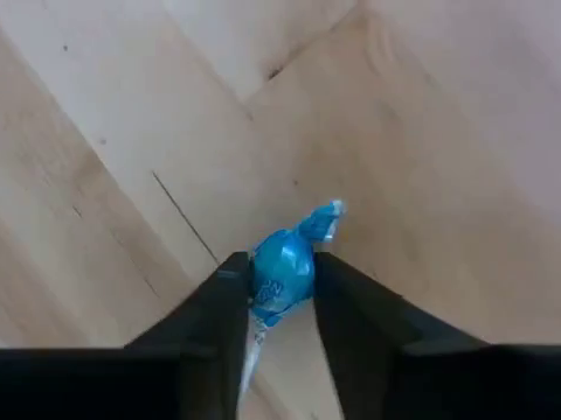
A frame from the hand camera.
If you measured straight from the lollipop at (283, 277) to point (545, 298) with a ruler, what would you get? A rough figure will do.
Answer:
~0.07 m
If you measured straight from point (174, 156) to point (288, 236) with a ruler, what would you get? A rough figure will do.
Answer:
~0.04 m
If you measured straight from point (35, 58) to point (291, 369) with a ruler, what would you get? A rough figure will do.
Answer:
~0.13 m
If you measured straight from point (521, 130) to point (173, 301) with a ruler, what would you get? A rough figure will do.
Answer:
~0.11 m
Please report the distance between the lens and point (173, 301). A rough figure will do.
Answer:
~0.12 m
depth of point (174, 156)
A rough figure will do.
Answer:
~0.11 m
